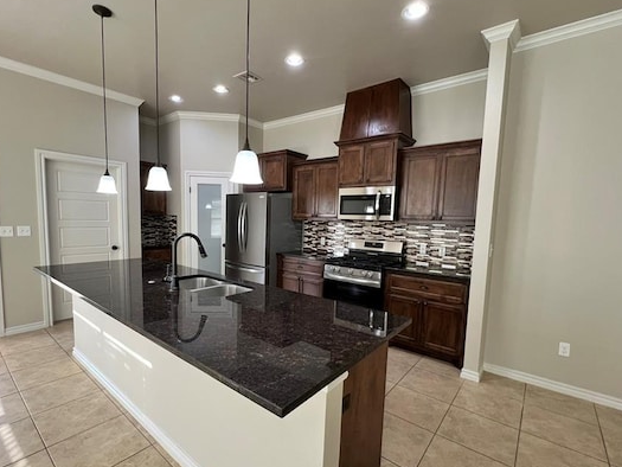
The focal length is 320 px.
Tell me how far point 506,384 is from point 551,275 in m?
0.99

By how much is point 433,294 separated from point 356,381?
1.95 meters

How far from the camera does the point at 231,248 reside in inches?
182

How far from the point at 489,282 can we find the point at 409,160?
1453 millimetres

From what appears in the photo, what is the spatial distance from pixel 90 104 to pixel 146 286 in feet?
9.88

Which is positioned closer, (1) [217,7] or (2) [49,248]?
(1) [217,7]

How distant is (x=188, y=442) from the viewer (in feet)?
5.40

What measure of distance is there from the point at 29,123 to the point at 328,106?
3.47m

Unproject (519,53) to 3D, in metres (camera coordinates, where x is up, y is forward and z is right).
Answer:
(1.48, 2.83, 1.72)

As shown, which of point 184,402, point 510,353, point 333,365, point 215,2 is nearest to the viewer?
point 333,365

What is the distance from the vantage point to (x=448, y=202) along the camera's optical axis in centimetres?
328

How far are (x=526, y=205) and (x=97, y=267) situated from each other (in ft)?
12.1

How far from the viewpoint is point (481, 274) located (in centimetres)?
273

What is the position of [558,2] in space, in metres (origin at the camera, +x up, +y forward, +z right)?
(1.55, 2.34, 1.67)

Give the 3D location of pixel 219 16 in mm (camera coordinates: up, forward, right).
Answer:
(1663, 2512, -711)

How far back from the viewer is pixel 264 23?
2570 mm

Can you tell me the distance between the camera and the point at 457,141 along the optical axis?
3340 mm

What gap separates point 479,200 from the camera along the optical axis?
277 cm

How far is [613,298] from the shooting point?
251 centimetres

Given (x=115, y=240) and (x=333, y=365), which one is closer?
(x=333, y=365)

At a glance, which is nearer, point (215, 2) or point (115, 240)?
point (215, 2)

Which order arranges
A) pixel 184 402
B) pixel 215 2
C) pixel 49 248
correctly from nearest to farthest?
1. pixel 184 402
2. pixel 215 2
3. pixel 49 248

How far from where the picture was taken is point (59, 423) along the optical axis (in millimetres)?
1963
